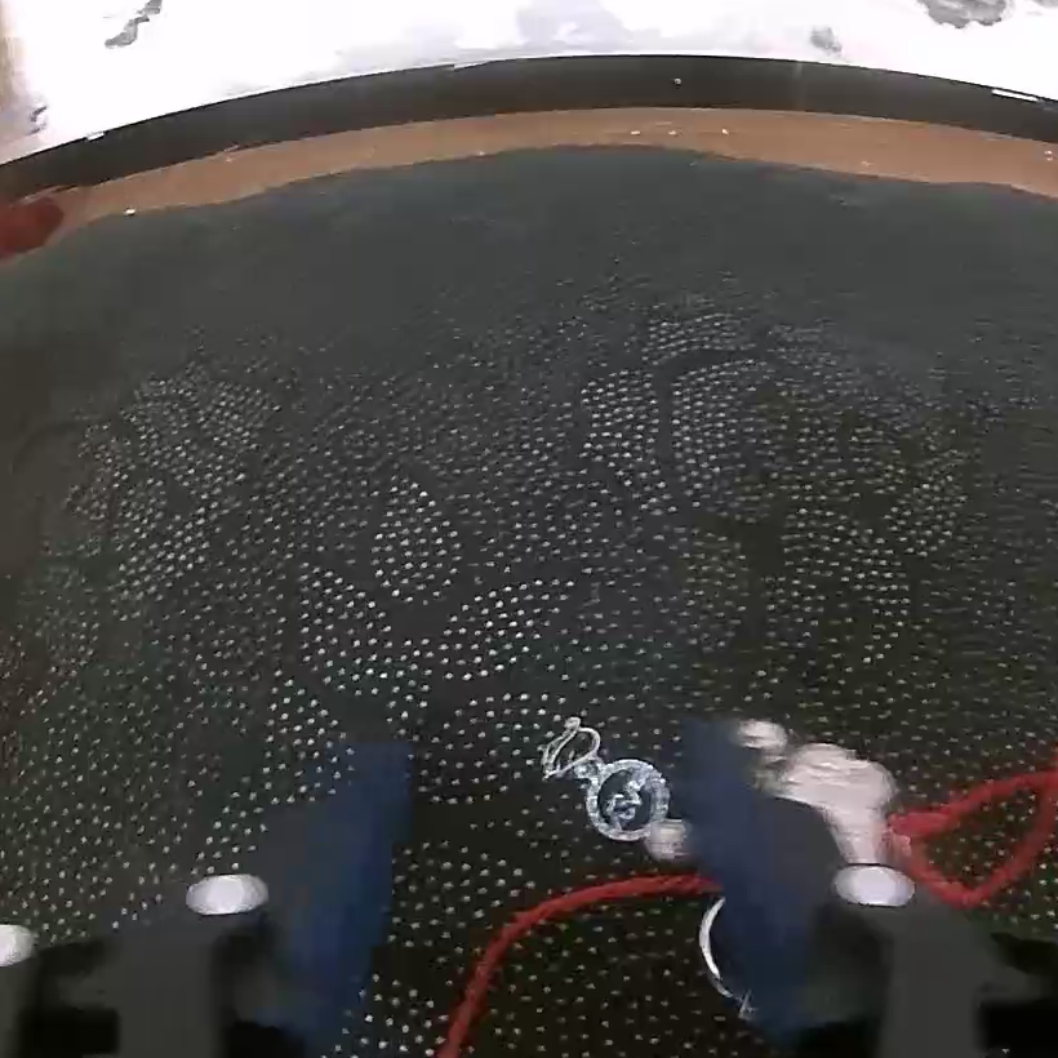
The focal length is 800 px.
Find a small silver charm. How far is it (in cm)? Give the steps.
Location: (626, 792)
Edge pixels: (558, 737), (657, 826)
Size in pixels = √((657 − 558)² + (826 − 737)²) = 133 px
Real size ≈ 2.2 cm
Distance from the camera = focal length × real size / size in pixels = 800 × 2.2 / 133 = 13.2 cm
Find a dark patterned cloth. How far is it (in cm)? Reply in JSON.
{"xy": [469, 456], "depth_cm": 16.8}
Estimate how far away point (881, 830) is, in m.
0.117
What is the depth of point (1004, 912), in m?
0.106
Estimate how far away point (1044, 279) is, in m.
0.212
